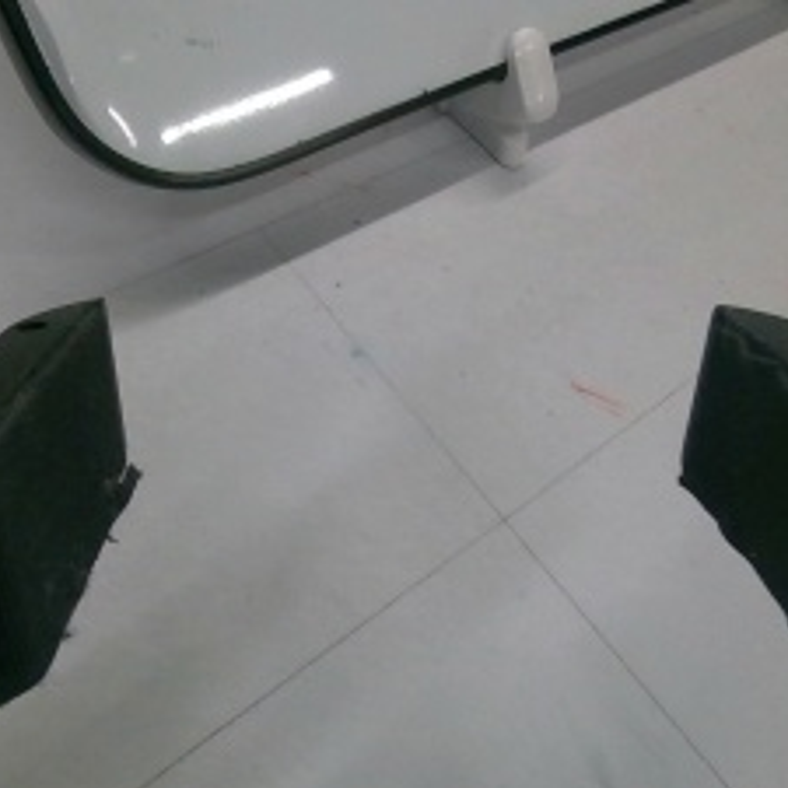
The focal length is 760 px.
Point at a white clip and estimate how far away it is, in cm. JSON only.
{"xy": [499, 110], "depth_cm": 20.4}
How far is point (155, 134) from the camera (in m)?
0.15
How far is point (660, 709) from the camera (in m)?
0.15
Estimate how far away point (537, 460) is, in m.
0.17
